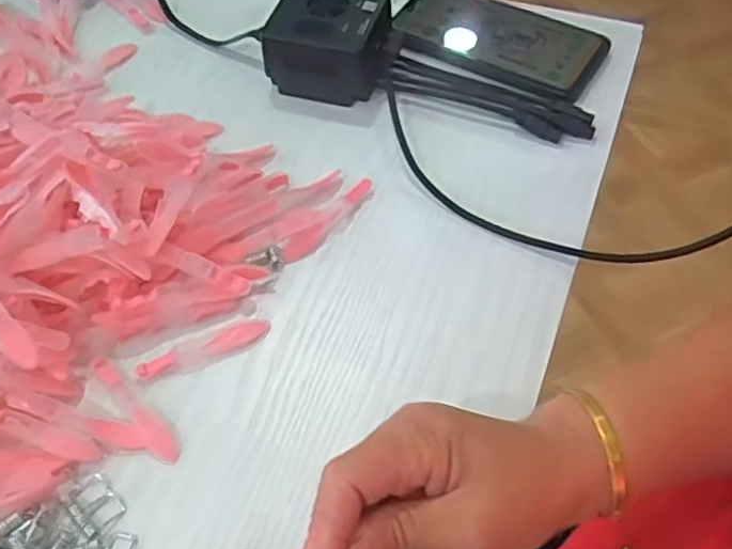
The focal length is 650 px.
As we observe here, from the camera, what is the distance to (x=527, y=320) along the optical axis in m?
0.381

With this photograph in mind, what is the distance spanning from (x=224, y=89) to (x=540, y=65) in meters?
0.240

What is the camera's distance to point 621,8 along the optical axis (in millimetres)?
2099

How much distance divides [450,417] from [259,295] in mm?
179

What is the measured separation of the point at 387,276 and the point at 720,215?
1.374 meters

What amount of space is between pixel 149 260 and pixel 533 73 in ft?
1.000

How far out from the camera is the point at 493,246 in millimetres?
415

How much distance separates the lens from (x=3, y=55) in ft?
1.762

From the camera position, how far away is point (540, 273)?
40.2 cm

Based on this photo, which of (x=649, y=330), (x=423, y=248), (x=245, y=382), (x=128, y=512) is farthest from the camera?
(x=649, y=330)

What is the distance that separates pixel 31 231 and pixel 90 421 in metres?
0.119

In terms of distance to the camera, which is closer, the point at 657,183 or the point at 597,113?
the point at 597,113

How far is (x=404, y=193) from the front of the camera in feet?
1.451

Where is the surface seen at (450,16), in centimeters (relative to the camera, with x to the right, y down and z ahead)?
(6.5, -19.9, 52.8)

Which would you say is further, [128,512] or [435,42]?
[435,42]

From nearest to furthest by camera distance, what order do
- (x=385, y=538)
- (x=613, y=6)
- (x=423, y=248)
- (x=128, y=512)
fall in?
1. (x=385, y=538)
2. (x=128, y=512)
3. (x=423, y=248)
4. (x=613, y=6)

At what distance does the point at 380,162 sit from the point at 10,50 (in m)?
0.323

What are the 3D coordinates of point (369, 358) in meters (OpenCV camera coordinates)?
(0.002, 0.048, 0.370)

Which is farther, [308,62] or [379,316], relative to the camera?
[308,62]

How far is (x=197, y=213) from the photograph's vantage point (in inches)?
15.51

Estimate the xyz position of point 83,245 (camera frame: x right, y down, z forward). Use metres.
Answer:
(-0.160, -0.016, 0.368)

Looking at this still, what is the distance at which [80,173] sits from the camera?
395 mm

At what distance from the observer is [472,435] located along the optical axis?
246 mm
